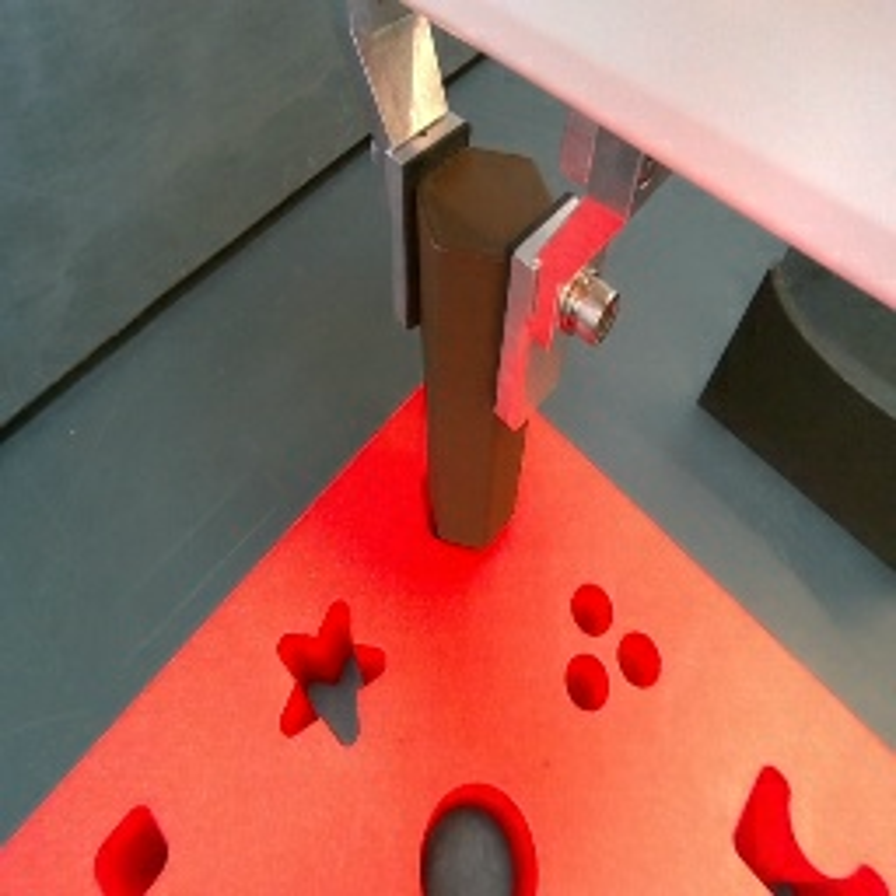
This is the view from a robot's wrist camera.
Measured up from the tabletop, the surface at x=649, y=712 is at 5 cm.
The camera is 24 cm above the tabletop.
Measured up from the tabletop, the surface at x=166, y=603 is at 0 cm.
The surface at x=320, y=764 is 5 cm above the tabletop.
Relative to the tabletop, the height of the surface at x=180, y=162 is 4 cm.
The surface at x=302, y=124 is 3 cm above the tabletop.
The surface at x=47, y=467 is 0 cm above the tabletop.
